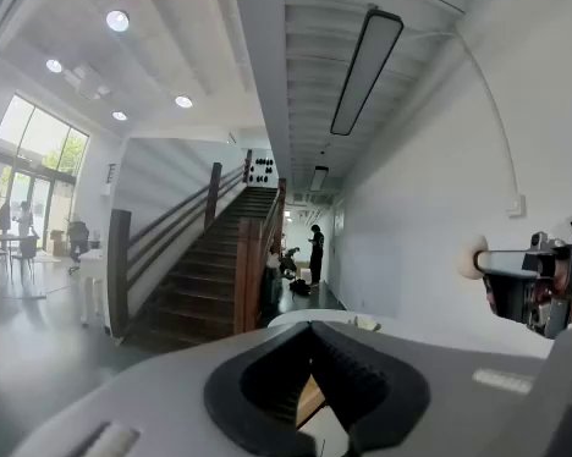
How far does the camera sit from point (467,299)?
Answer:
677 millimetres.
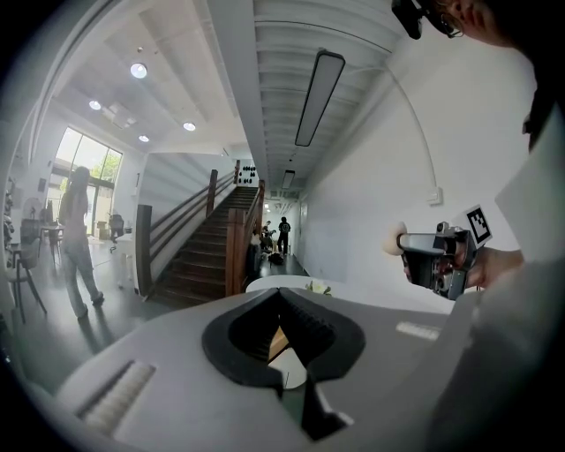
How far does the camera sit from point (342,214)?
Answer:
1710 millimetres.
